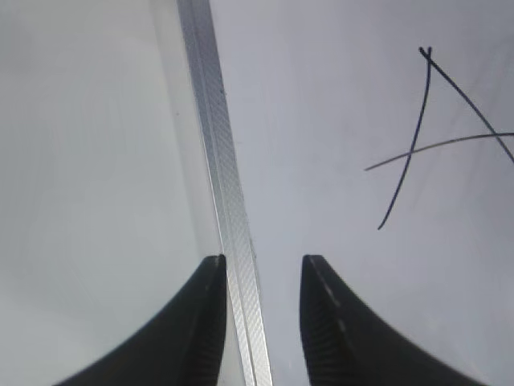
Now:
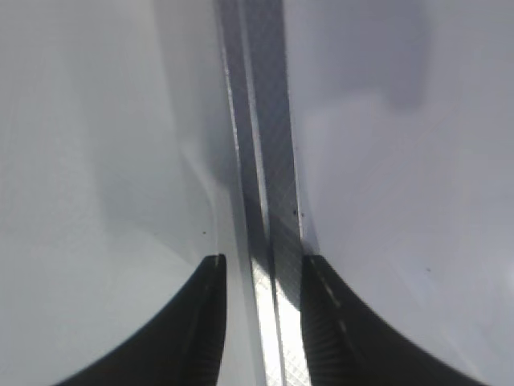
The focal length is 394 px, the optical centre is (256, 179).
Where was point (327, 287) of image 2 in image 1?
on the gripper
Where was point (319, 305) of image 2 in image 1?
on the gripper
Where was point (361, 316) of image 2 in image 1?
on the gripper
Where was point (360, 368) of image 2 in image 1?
on the gripper
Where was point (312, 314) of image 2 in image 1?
on the gripper
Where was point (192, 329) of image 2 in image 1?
on the gripper
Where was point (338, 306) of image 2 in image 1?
on the gripper
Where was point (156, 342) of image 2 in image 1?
on the gripper
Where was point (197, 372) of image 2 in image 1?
on the gripper
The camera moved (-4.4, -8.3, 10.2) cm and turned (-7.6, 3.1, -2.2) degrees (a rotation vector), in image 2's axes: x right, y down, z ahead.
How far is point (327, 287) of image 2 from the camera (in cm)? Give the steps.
Match in image 1: it moves with the camera, so can't triangulate
Depth by eye ≈ 9.5 cm
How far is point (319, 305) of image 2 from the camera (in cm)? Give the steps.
Match in image 1: it moves with the camera, so can't triangulate
Depth by eye ≈ 9.5 cm
